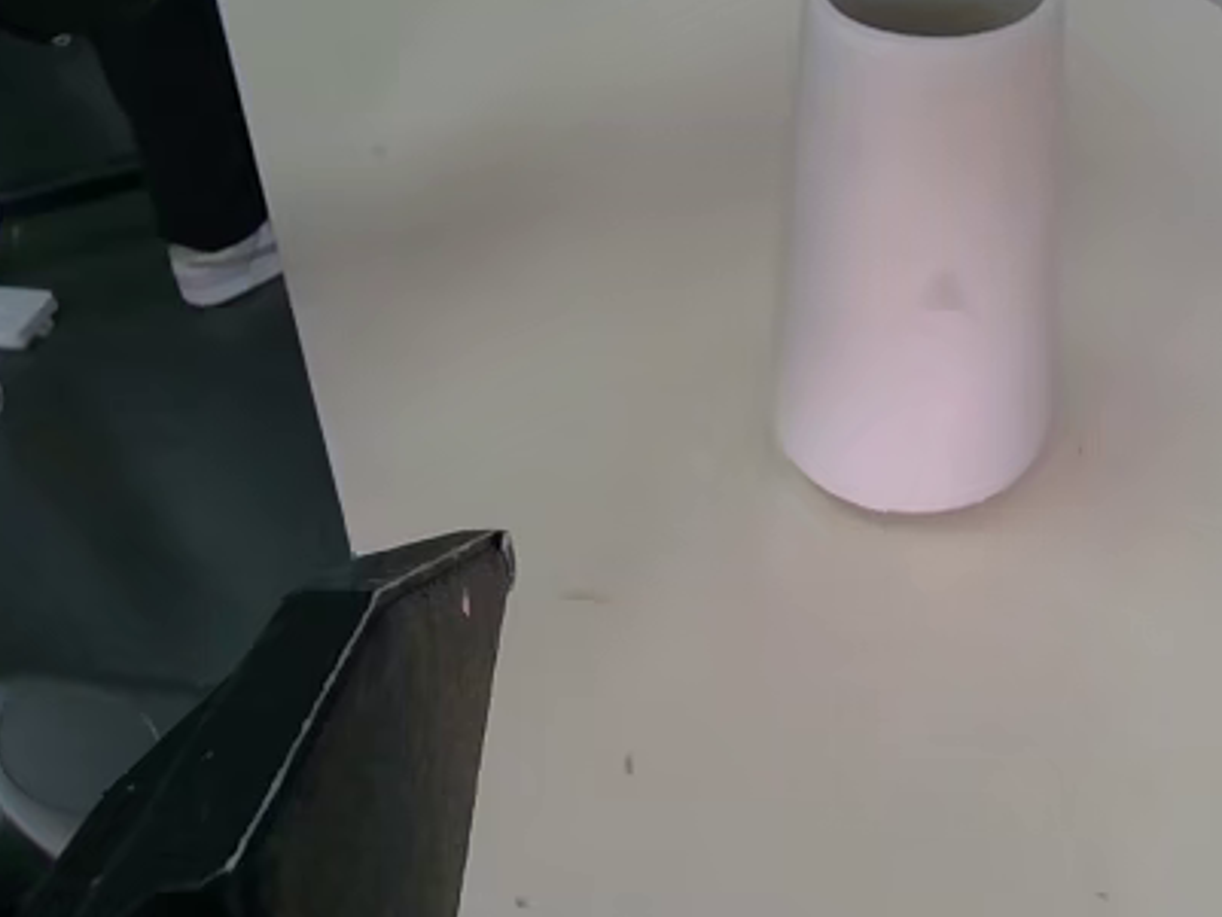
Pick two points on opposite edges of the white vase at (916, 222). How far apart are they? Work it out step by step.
Actual span ≈ 6.4 cm
Edges: (793, 216), (1052, 229)
Span in the image = sqrt((1052 - 793)^2 + (229 - 216)^2) = 259 px
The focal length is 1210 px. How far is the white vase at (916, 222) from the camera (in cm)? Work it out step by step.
Distance = focal length * actual span / span in the image = 1210 * 6.4 / 259 = 29.9 cm
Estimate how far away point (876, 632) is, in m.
0.323
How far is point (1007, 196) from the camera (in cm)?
27.9
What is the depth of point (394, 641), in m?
0.078
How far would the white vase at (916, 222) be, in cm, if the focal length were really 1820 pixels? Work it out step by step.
Distance = focal length * actual span / span in the image = 1820 * 6.4 / 259 = 45.0 cm
